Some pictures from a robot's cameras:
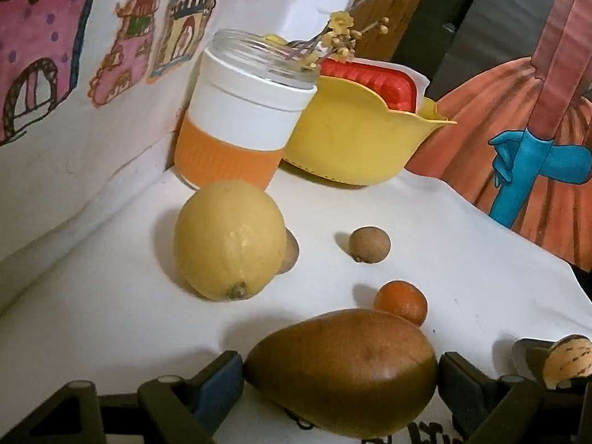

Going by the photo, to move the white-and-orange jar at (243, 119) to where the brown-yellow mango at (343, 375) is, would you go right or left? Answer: Right.
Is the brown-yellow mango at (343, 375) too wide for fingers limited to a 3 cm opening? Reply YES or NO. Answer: YES.
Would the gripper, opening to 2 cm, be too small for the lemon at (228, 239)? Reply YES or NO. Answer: YES.
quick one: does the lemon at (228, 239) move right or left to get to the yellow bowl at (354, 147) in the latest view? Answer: Right.
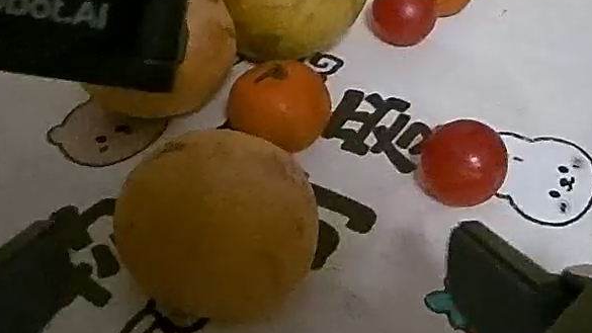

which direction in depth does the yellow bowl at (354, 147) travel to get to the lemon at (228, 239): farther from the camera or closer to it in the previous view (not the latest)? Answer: Closer.
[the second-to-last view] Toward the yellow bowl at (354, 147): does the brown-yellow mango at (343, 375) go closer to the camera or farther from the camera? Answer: Farther.
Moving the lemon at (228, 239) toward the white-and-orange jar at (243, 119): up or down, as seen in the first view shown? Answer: Up.
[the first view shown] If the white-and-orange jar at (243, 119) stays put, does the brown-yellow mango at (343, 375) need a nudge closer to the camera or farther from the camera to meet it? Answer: Farther.
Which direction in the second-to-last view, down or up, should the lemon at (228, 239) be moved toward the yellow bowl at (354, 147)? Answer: Up.
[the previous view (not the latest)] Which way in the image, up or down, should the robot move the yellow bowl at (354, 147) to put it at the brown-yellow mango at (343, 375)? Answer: Down.
